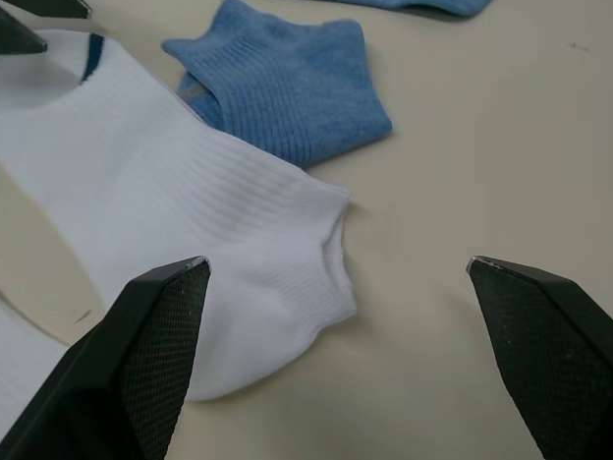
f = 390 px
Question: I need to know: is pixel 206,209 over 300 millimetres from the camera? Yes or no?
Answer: No.

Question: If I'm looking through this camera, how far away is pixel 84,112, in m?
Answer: Roughly 0.197 metres.

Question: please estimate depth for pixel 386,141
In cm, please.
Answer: Roughly 18.6 centimetres.

